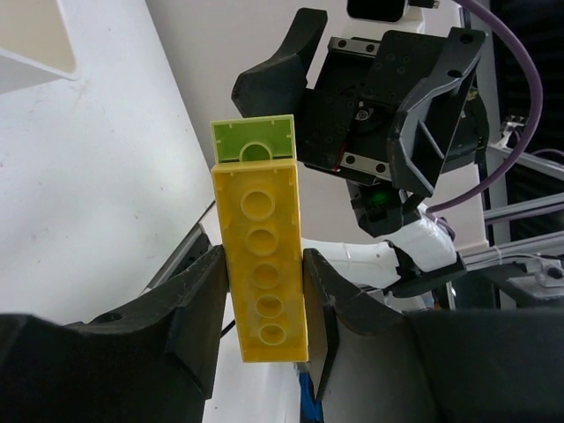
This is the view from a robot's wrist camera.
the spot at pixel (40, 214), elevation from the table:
0cm
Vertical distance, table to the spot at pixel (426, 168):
29cm
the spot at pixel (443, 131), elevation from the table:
31cm
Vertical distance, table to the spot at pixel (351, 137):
26cm
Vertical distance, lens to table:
24cm
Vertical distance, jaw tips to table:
21cm
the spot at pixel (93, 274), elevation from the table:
0cm
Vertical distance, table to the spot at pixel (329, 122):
25cm
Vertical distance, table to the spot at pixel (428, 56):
32cm
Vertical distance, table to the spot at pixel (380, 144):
28cm
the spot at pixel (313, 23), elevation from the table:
26cm
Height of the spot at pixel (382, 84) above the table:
29cm
